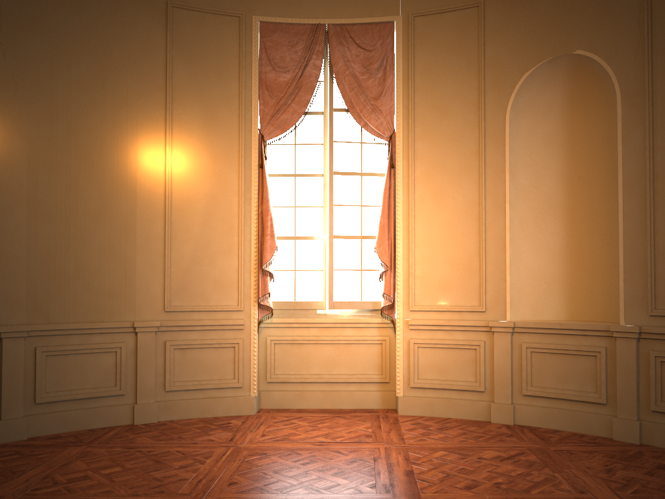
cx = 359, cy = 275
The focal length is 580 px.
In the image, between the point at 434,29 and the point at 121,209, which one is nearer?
the point at 121,209

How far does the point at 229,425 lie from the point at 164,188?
2.18 meters

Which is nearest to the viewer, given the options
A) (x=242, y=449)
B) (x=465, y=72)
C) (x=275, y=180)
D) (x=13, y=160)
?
(x=242, y=449)

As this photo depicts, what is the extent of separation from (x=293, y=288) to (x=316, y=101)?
73.9 inches

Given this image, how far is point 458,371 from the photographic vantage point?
17.2ft

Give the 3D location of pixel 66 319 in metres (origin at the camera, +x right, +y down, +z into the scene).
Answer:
(-2.41, 0.36, 4.74)

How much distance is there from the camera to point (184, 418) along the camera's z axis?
204 inches

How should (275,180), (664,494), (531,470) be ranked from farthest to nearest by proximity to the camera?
(275,180)
(531,470)
(664,494)

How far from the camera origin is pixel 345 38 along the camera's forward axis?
555 cm

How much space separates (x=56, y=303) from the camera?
4.70 metres

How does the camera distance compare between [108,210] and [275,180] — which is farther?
[275,180]

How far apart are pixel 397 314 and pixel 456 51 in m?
2.49

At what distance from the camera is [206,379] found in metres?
5.28

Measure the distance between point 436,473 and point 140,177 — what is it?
353cm

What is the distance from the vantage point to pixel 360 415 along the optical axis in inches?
210

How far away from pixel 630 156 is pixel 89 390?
4.77m

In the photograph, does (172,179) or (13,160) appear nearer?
(13,160)

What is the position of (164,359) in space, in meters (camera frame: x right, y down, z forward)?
(-1.74, 0.75, 5.15)

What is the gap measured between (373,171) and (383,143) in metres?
0.31

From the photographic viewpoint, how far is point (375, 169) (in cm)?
568

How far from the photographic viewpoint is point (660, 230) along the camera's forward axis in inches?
169

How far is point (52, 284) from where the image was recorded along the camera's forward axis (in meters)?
4.68

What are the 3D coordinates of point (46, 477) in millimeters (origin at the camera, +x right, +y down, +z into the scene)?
(-1939, 1246, 3571)
